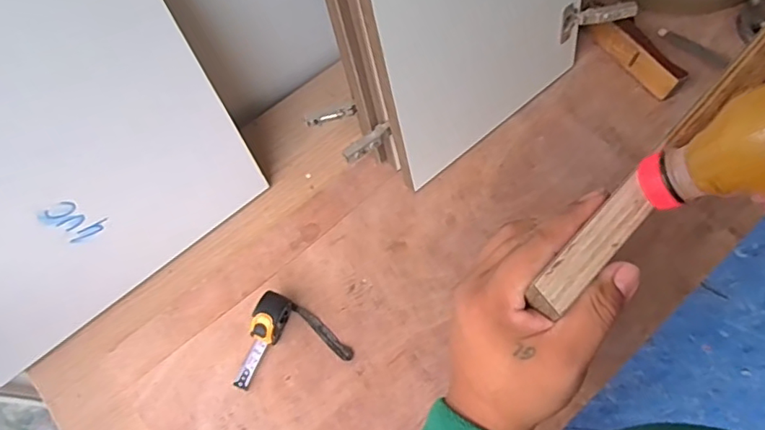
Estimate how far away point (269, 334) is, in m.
0.663
